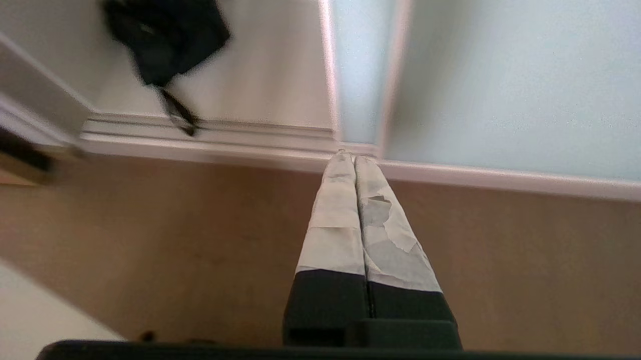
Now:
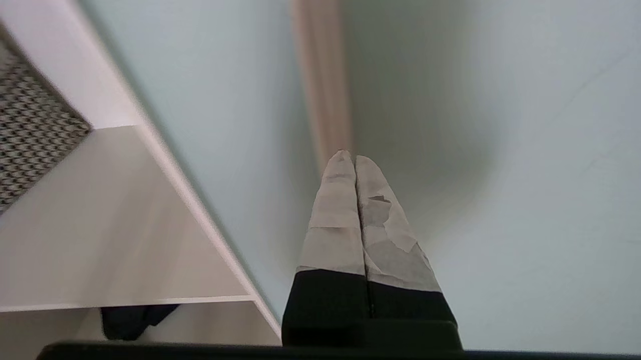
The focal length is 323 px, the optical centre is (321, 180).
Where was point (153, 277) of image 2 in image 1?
out of view
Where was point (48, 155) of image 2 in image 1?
out of view
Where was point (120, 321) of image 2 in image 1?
[152, 64]
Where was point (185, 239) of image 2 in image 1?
out of view
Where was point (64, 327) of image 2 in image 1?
[100, 68]
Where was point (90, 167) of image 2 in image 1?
out of view
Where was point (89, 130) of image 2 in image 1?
out of view
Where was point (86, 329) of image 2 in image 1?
[119, 77]
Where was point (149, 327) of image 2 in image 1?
[179, 76]
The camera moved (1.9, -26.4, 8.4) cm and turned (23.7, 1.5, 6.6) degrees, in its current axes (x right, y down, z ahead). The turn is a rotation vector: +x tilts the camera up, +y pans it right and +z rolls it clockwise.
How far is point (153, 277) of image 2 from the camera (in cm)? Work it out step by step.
Same point in image 1: out of view, so can't triangulate
Depth ≈ 51.8 cm
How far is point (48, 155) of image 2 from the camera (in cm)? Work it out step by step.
Same point in image 1: out of view, so can't triangulate
Depth ≈ 71.7 cm
